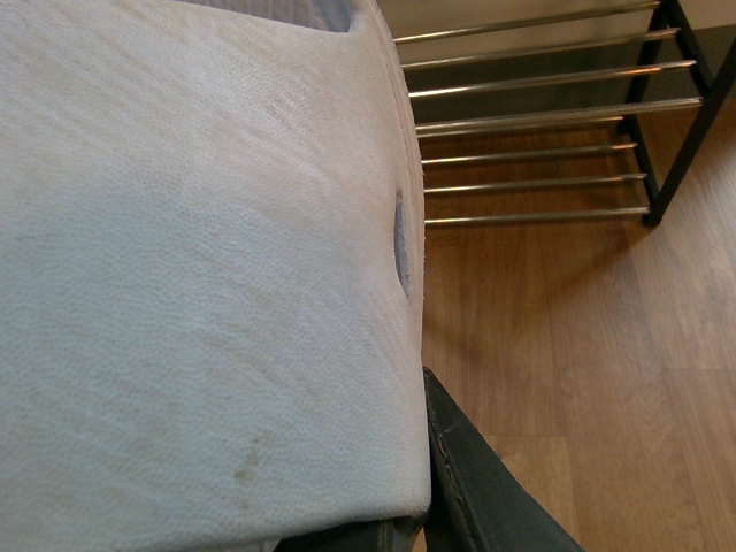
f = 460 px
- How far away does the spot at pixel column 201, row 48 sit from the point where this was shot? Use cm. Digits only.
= 6.5
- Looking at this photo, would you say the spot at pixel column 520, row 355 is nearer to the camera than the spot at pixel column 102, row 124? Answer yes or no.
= no
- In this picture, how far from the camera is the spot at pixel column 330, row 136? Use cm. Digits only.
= 7.0
